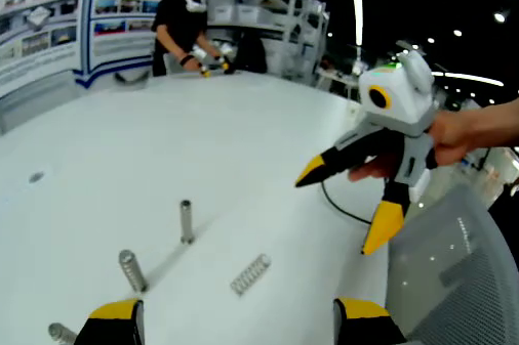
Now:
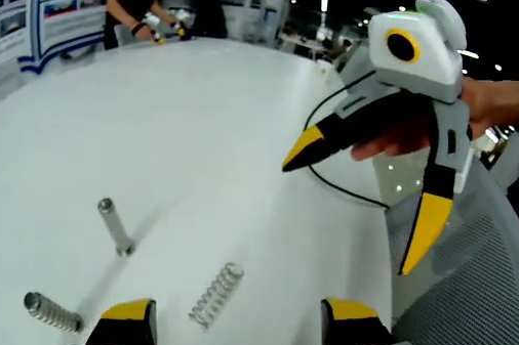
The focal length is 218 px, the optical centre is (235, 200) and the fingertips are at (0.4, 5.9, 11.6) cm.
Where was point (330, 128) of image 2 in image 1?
[330, 157]
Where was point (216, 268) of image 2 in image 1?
[253, 256]
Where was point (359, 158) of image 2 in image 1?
[353, 179]
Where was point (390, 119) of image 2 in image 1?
[375, 150]
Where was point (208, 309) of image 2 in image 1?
[243, 284]
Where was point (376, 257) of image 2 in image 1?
[371, 267]
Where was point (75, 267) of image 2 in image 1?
[145, 249]
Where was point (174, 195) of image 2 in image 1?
[225, 207]
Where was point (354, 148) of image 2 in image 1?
[349, 172]
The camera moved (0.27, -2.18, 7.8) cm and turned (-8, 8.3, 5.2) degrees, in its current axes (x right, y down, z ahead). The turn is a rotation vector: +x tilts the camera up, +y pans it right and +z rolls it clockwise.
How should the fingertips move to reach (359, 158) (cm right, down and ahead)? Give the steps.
Match in image 1: (353, 179)
Lens distortion: too large to triangulate
Depth by eye ≈ 18.0 cm
Right of the camera ≈ 11.8 cm
Down from the camera ≈ -4.0 cm
From the fingertips = (right, down, depth) − fingertips = (11.8, -4.0, 18.0) − (0.4, 5.9, 11.6) = (11.4, -9.9, 6.4) cm
If I closed now, would that point be between the fingertips? no
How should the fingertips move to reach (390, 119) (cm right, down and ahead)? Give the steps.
Match in image 1: (375, 150)
Lens distortion: too large to triangulate
Depth by eye ≈ 14.0 cm
Right of the camera ≈ 13.0 cm
Down from the camera ≈ -6.9 cm
From the fingertips = (right, down, depth) − fingertips = (13.0, -6.9, 14.0) − (0.4, 5.9, 11.6) = (12.6, -12.8, 2.4) cm
If I closed now, would that point be between the fingertips? no
